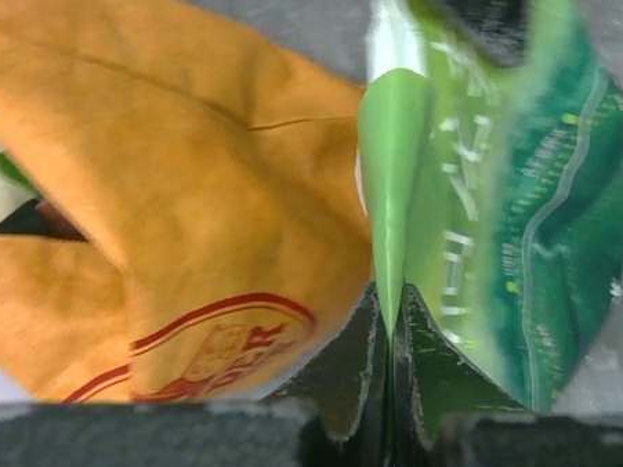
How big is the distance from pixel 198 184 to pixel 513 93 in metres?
0.169

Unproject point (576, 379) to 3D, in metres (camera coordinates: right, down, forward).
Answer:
(0.172, 0.095, 0.367)

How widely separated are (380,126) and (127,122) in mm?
213

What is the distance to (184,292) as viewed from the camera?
0.302 m

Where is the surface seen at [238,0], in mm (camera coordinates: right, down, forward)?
(-63, -207, 540)

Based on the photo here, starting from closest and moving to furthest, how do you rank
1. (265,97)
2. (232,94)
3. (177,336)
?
(177,336), (232,94), (265,97)

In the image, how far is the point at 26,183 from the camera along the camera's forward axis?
1.534 ft

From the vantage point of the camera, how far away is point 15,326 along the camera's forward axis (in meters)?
0.350

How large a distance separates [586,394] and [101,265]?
31.2 centimetres

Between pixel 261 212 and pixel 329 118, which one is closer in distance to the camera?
pixel 261 212

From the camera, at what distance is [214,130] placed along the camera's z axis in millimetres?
345

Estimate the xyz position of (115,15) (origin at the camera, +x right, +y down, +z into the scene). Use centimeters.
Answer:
(-10.9, -12.3, 35.3)

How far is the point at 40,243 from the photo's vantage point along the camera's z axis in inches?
14.61

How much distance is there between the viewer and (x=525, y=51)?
0.736 ft

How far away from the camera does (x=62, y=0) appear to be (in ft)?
1.098

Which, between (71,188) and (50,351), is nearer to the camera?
(71,188)

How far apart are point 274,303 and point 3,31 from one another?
18.7 centimetres

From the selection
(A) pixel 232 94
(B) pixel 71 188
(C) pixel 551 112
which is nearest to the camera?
(C) pixel 551 112

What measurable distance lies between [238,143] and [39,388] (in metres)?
0.175

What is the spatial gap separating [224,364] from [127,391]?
56mm

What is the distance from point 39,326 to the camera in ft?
1.153

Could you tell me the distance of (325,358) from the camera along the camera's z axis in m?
0.098

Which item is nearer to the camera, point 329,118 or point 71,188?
point 71,188
